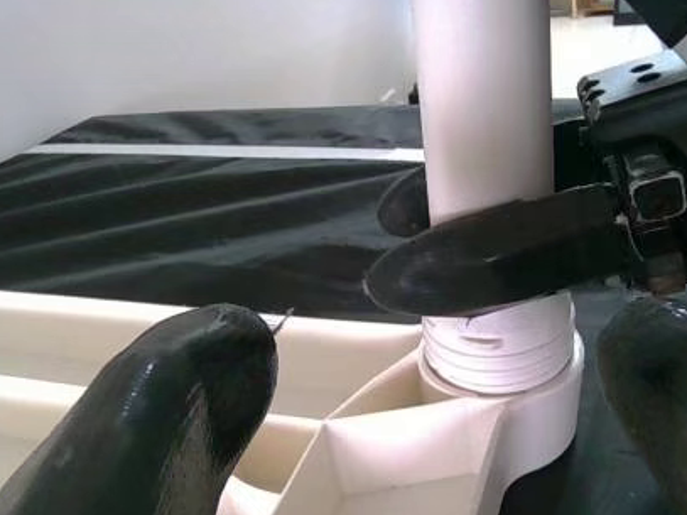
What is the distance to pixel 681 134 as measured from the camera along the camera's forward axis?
0.552 feet

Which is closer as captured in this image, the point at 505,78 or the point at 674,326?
the point at 674,326

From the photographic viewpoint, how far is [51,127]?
2.948ft

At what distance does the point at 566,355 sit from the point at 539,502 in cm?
5.7

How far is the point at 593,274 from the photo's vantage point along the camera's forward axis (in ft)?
0.592

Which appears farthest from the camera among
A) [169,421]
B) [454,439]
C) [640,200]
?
[454,439]

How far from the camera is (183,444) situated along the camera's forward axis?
7.0cm

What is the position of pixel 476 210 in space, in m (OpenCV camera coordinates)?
(0.039, -0.014, 0.197)

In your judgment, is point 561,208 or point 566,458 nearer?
point 561,208

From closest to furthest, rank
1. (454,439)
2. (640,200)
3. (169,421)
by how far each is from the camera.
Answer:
(169,421) < (640,200) < (454,439)

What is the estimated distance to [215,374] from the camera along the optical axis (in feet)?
0.268

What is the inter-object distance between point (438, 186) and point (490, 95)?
0.109ft

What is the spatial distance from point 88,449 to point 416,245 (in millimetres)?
140

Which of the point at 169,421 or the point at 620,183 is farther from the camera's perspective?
the point at 620,183

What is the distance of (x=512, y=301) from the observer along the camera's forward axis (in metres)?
0.186

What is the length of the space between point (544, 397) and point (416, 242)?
85 millimetres

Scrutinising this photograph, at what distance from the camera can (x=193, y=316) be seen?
0.092 meters

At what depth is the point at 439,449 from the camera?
0.767 ft

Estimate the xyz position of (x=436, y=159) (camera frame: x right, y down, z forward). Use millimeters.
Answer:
(28, -29, 204)

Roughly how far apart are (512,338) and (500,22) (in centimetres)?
9.9

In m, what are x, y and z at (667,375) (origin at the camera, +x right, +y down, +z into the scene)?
(0.039, 0.014, 0.079)

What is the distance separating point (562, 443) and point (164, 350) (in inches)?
8.48

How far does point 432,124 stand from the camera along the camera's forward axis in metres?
0.200
